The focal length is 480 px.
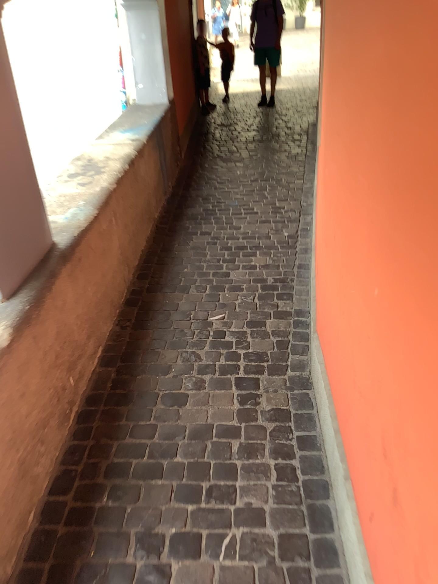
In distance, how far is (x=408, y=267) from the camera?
85 cm

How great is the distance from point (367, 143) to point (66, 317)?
133 centimetres

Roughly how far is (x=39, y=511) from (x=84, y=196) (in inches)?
59.4

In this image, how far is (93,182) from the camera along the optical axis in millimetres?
2688

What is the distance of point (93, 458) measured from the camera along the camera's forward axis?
70.6 inches

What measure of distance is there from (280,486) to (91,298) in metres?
1.16

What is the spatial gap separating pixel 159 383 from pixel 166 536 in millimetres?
709

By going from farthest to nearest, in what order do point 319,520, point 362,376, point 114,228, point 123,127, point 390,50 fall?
point 123,127 → point 114,228 → point 319,520 → point 362,376 → point 390,50

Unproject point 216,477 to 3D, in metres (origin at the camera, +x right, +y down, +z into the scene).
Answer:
(0.00, 0.67, 1.70)

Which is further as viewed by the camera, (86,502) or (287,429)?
(287,429)

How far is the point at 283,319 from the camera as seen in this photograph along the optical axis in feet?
8.13

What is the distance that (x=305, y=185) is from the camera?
169 inches

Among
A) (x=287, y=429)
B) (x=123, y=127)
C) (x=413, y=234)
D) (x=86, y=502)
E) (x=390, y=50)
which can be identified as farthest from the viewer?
(x=123, y=127)

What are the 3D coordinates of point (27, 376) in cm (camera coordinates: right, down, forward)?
(-62, 29, 157)

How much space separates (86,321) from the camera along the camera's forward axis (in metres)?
2.14

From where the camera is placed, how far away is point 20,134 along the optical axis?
5.57 ft

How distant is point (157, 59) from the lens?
4508mm

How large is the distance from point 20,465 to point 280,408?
974 millimetres

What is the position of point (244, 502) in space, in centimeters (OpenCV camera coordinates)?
(9, 72, 160)

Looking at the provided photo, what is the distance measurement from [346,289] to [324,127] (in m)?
0.56

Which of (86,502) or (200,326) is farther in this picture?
(200,326)

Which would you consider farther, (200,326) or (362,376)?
(200,326)

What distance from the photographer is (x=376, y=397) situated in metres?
1.10
